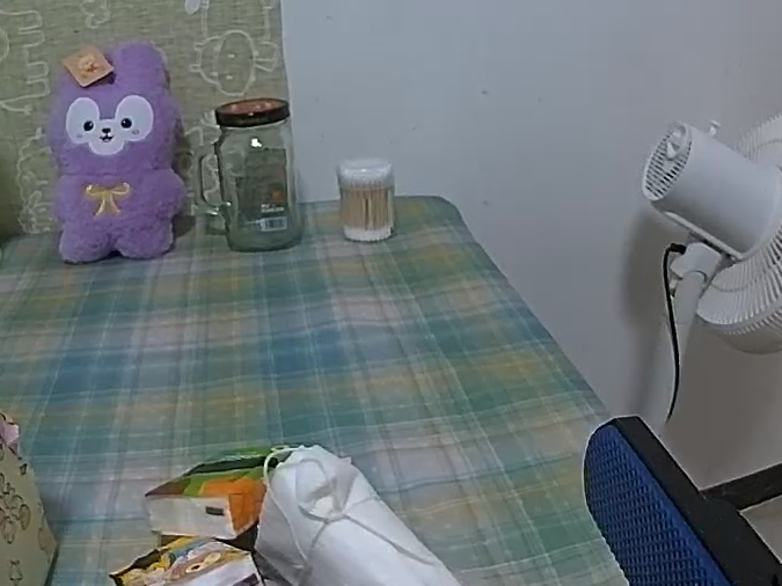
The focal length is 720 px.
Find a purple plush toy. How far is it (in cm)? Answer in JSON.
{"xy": [116, 129], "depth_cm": 69.4}
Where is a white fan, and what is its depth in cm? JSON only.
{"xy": [779, 207], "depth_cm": 63.8}
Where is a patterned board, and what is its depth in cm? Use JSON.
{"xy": [212, 19], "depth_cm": 74.5}
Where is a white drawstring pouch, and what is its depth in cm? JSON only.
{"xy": [328, 532], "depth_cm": 24.9}
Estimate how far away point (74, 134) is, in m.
0.696
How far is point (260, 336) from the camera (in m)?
0.549
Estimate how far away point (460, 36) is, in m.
0.767
